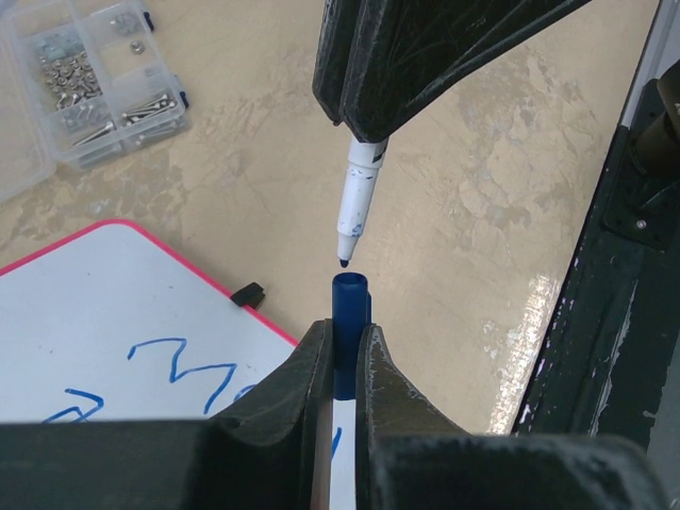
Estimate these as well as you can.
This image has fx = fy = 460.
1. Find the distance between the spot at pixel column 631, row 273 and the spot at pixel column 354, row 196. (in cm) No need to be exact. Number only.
42
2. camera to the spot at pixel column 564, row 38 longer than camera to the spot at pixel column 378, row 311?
yes
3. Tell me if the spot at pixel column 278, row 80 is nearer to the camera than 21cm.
no
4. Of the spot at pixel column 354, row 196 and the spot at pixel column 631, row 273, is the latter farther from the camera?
yes
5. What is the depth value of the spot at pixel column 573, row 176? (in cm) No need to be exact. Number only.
47
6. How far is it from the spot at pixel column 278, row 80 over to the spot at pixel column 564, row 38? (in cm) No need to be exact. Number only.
34
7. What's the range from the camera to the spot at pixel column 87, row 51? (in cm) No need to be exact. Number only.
50
